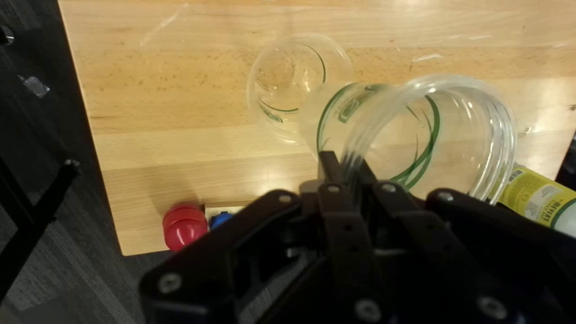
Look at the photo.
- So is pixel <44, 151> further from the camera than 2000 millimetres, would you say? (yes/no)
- no
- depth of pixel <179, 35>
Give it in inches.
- approx. 12.5 inches
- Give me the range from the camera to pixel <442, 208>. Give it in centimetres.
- approx. 11.7 centimetres
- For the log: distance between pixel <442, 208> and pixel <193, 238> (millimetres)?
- approx. 311 millimetres
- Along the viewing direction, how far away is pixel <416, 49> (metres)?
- approx. 0.392 metres
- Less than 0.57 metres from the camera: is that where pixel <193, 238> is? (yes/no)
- yes
